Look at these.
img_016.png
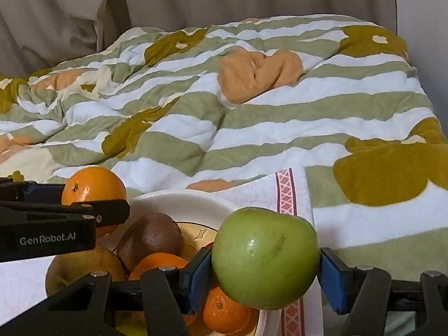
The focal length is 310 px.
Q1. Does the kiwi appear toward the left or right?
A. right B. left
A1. B. left

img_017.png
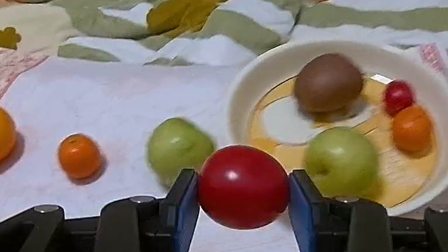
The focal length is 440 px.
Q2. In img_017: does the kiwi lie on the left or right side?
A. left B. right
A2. B. right

